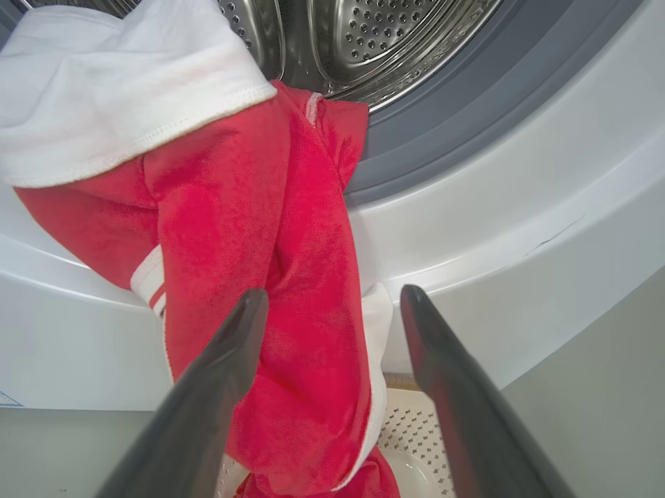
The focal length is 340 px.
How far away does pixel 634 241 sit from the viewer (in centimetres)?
20.2

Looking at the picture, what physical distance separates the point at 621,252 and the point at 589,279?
0.087 ft

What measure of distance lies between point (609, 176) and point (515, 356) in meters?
0.190

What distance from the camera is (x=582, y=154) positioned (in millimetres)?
183

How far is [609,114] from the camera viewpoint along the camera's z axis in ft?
0.548

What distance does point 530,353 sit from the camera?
30.5 cm

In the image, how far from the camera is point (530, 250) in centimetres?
22.6

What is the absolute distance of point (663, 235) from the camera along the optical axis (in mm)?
194

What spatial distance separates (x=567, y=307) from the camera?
249 millimetres

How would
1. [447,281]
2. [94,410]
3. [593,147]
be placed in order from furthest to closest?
[94,410]
[447,281]
[593,147]

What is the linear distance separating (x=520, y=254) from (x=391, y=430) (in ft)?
0.894

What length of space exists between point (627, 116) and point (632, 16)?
4.7 centimetres

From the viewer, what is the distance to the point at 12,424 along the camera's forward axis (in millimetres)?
345

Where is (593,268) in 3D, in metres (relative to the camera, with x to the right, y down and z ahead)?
(0.172, 0.012, 0.217)

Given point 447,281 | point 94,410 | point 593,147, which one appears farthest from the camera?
point 94,410

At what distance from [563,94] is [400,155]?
0.085 metres

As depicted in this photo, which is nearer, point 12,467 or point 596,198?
point 596,198

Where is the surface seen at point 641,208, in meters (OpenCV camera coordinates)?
(0.181, -0.024, 0.192)

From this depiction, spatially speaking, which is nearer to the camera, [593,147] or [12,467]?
[593,147]

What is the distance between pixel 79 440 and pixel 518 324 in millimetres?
463

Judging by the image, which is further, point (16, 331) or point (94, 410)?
point (94, 410)

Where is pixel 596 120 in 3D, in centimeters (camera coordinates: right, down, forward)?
(13.5, -6.6, 17.0)

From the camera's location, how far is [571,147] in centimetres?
18.1
